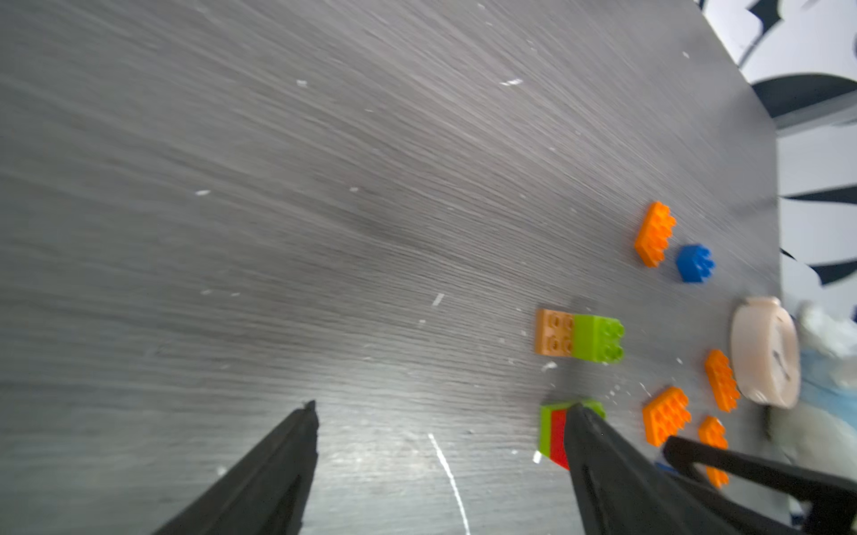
Does the orange brick at <665, 413> appear on the right-hand side relative to the gripper? Return a boolean. true
How far must the end effector move forward until its tips are level with the orange brick at <665, 413>? Give it in cm. Roughly is fine. Leave out the unit. 13
If the end effector travels 8.3 cm straight along where it's pointed, does it stop short of the lime green square studded brick at <599, 333>? Return a boolean. true
